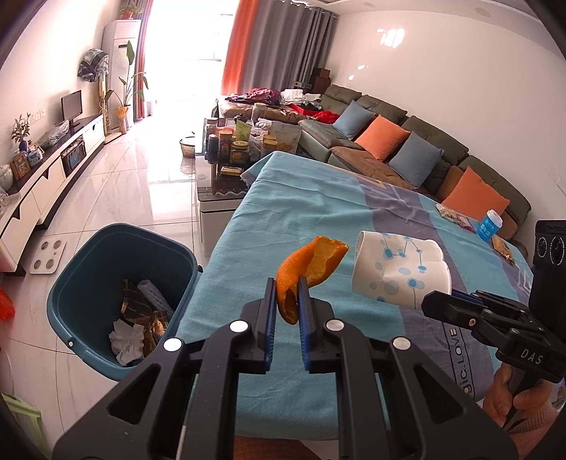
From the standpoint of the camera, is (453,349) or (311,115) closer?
(453,349)

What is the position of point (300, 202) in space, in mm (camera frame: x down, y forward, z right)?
(-36, 306, 21)

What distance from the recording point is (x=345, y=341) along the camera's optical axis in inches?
2.77

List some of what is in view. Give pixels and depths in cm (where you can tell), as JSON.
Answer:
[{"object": "blue paper cup", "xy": [490, 225]}, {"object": "cluttered coffee table", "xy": [230, 159], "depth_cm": 103.1}, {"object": "teal trash bin", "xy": [88, 255]}, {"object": "TV cabinet", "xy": [46, 177]}, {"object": "sofa", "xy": [435, 134], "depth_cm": 143.7}, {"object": "curled orange peel", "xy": [311, 265], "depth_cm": 12.7}]

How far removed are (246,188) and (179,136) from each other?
196.8 cm

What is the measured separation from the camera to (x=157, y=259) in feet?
0.923

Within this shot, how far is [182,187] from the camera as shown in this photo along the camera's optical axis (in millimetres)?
1524

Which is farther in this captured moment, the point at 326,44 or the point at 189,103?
the point at 189,103

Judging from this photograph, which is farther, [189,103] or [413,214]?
[189,103]

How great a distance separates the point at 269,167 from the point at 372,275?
11.16 inches

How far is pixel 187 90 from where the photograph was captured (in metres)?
3.095

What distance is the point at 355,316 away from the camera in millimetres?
189

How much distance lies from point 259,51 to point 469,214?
353.7 centimetres

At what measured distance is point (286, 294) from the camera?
11.0cm

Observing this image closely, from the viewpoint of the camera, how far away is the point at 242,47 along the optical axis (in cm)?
246.5

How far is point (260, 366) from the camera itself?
0.217 ft

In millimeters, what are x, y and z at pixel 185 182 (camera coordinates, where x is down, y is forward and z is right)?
(-363, 1581, -794)

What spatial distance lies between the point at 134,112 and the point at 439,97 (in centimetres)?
400.8
